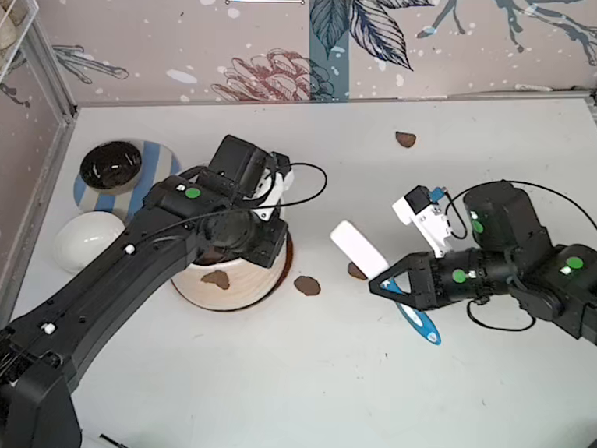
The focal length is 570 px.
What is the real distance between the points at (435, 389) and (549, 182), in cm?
48.2
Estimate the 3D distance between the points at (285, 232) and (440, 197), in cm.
20.2
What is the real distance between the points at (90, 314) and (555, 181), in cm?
92.1
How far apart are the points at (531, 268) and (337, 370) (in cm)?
39.7
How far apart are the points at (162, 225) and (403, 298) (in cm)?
31.5
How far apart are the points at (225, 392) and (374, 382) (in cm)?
22.5
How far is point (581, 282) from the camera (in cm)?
55.2
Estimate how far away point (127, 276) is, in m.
0.50
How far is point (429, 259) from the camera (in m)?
0.66
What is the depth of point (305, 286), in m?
0.96
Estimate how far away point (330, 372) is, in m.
0.87
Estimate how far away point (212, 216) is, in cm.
58.0
